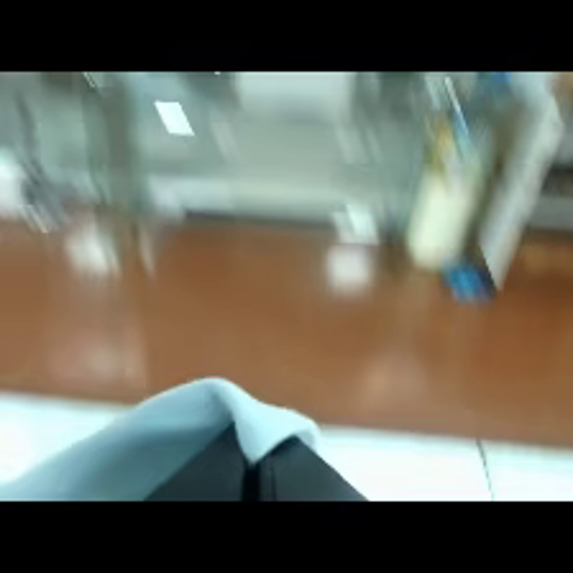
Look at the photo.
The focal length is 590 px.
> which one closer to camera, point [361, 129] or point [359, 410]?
Point [359, 410].
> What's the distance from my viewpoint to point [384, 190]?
1.36m.
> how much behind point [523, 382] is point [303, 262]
0.27m.
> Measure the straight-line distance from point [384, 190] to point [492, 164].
0.24m.
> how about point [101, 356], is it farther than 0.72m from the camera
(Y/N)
Y.
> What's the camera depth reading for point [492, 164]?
1.22m.
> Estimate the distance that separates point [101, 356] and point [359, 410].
0.46m.
